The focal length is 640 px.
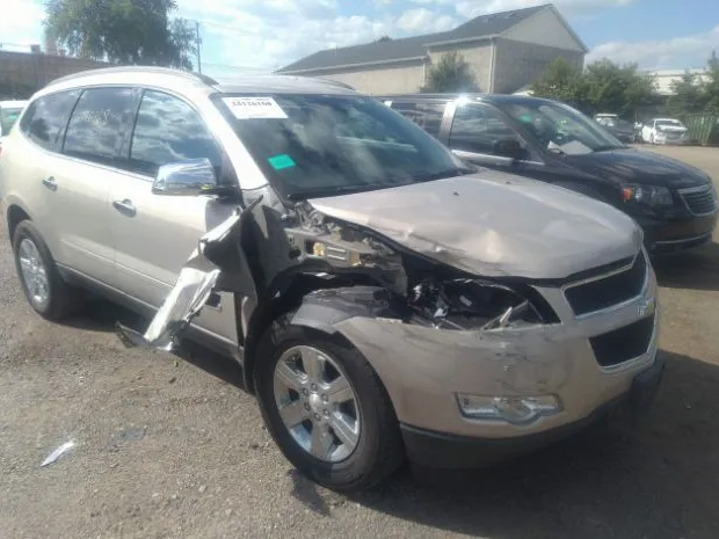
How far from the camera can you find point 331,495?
2.88 meters

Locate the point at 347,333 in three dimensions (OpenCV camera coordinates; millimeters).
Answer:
(-48, 255, 2547)

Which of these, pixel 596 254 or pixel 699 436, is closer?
pixel 596 254

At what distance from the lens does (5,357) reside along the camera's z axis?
4448 mm

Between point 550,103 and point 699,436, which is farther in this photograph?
point 550,103

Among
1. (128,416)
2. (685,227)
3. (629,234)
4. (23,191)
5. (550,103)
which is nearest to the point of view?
(629,234)

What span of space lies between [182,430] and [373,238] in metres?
1.61

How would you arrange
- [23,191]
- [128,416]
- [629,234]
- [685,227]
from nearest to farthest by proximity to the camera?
1. [629,234]
2. [128,416]
3. [23,191]
4. [685,227]

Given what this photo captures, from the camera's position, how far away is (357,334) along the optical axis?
2524mm

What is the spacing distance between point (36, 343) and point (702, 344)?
4786mm

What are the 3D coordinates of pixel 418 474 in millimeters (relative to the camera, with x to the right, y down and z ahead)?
(242, 848, 2631)

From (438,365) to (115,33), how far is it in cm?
4722

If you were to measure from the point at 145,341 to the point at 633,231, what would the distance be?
246cm

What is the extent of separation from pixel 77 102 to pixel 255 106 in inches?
69.3

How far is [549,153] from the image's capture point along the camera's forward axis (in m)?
6.38

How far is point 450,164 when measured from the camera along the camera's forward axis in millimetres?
3971

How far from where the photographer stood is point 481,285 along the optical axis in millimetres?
2536

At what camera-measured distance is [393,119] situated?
427 cm

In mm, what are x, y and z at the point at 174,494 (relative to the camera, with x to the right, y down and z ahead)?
(-843, 1026, 2911)

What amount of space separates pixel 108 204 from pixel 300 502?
2187 mm

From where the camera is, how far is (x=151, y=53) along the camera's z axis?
45.1m

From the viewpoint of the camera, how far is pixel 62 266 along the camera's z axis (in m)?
4.63

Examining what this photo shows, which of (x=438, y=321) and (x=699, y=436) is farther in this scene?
(x=699, y=436)
